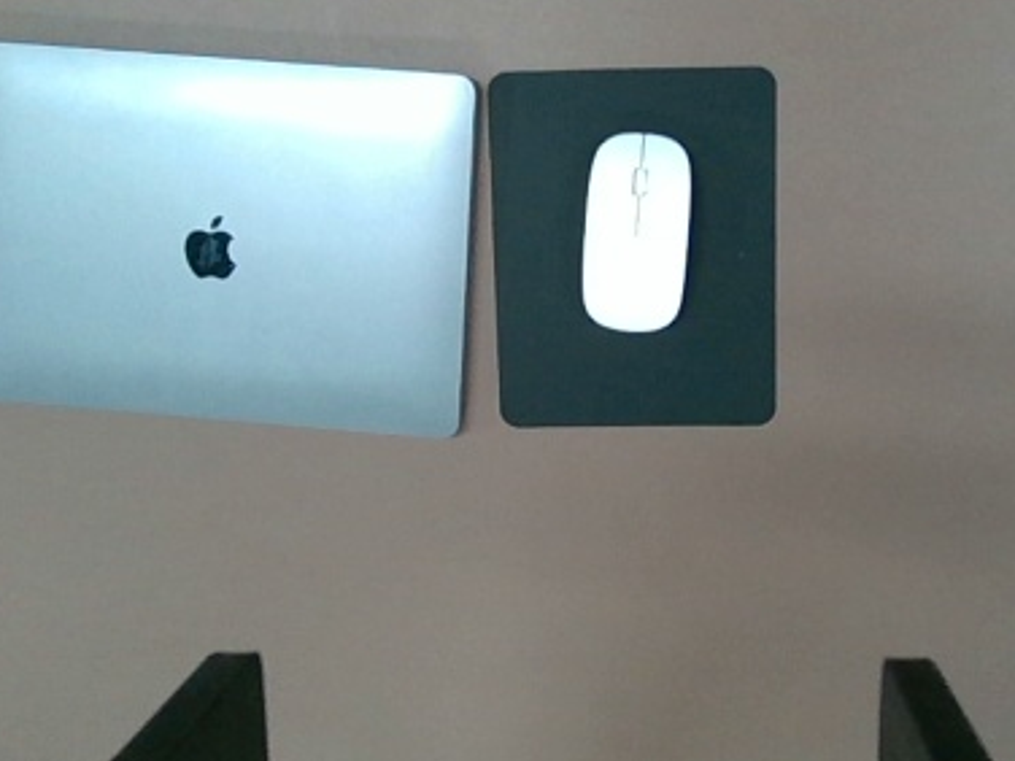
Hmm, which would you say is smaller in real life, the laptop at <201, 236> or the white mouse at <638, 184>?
the white mouse

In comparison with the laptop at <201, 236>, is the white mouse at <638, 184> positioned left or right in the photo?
right

